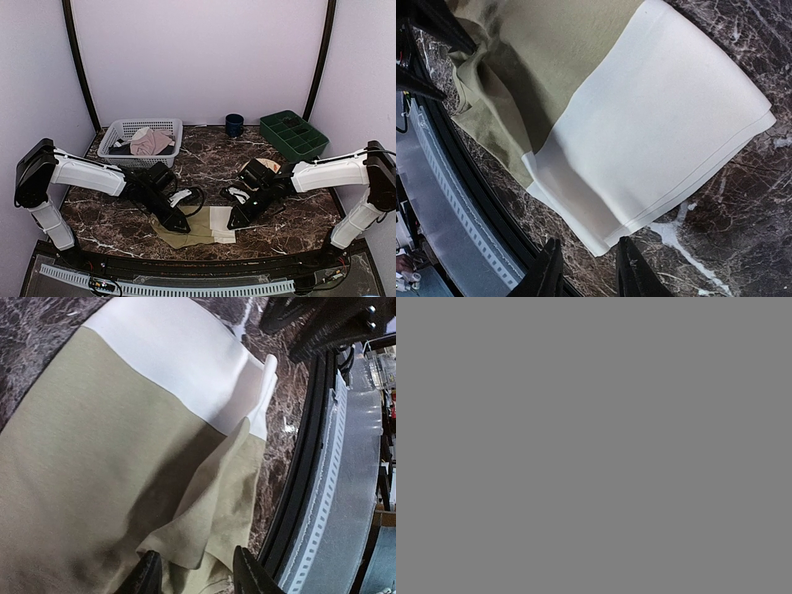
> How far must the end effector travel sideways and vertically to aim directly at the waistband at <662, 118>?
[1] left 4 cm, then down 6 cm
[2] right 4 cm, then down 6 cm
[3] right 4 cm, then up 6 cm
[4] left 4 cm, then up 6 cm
3
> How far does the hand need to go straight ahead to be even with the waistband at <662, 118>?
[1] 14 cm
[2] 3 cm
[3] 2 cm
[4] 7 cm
2
